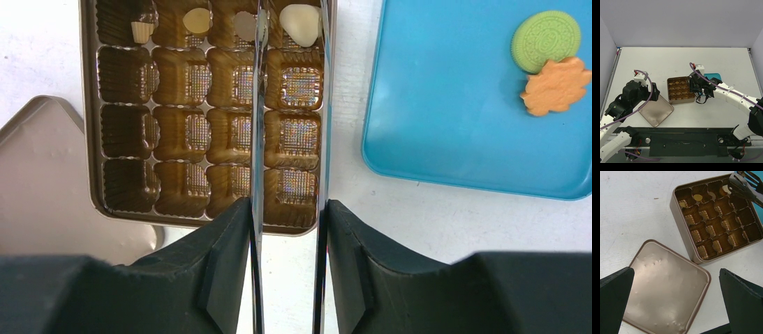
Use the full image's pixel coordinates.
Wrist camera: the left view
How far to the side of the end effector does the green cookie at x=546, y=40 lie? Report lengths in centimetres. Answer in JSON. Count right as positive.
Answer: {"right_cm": 19.0}
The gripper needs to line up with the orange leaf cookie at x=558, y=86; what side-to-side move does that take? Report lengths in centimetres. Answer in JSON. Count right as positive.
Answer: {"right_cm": 19.5}
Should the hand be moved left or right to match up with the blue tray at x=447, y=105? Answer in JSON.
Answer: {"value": "right"}
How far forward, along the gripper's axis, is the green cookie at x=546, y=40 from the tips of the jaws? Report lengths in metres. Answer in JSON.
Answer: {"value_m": 0.131}
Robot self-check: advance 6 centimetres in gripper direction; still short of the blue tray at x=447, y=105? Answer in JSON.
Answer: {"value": true}
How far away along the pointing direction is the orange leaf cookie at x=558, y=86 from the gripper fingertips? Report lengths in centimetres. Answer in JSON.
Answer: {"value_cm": 10.1}
